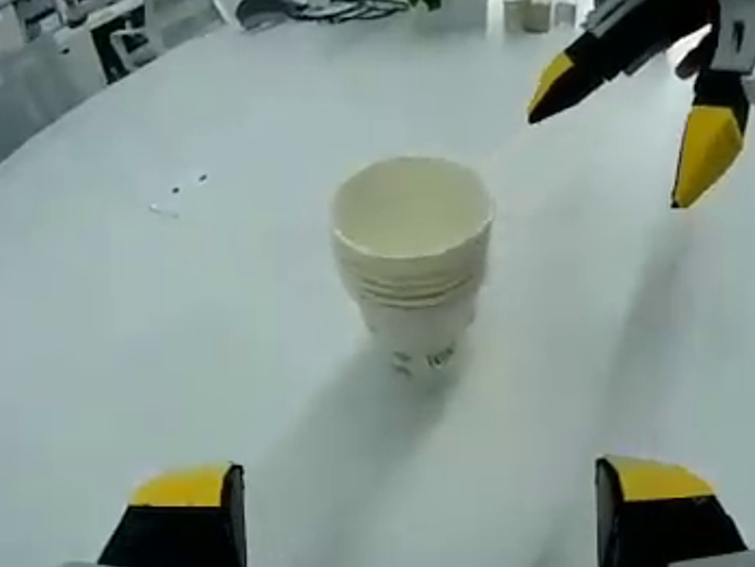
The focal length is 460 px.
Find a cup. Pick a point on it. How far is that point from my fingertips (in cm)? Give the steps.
Where the fingertips would meet: at (408, 429), depth ~ 12.4 cm
Cup: at (414, 217), depth ~ 22.0 cm
Forward = object depth - fingertip depth = 22.0 - 12.4 = 9.6 cm
Right of the fingertips ~ 0.1 cm
Down from the fingertips ~ -6.8 cm
Total distance = sqrt(forward**2 + right**2 + down**2) = sqrt(9.6**2 + 0.1**2 + (-6.8)**2) = 11.8 cm
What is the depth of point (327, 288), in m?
0.329
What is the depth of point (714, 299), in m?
0.293
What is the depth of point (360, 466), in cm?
23.1
